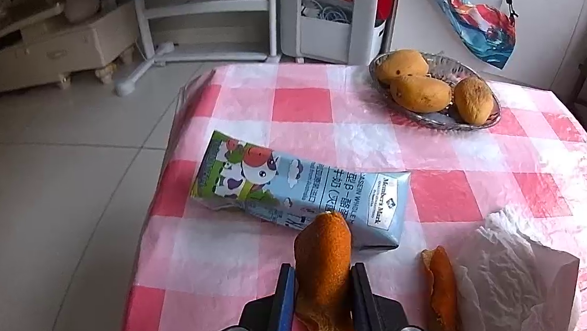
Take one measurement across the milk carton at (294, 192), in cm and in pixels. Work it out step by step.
Physical size ≈ 12.2 cm
Opposite edges: (197, 171), (404, 216)
Size in pixels = √((404 - 197)² + (216 - 171)²) = 212 px
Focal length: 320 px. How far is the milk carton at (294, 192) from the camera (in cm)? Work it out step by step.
Distance = focal length × physical size / size in pixels = 320 × 12.2 / 212 = 18.4 cm
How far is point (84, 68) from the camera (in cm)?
105.9
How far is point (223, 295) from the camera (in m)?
0.178
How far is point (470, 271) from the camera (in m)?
0.178
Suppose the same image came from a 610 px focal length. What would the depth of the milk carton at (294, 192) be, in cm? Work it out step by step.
Distance = focal length × physical size / size in pixels = 610 × 12.2 / 212 = 35.1 cm
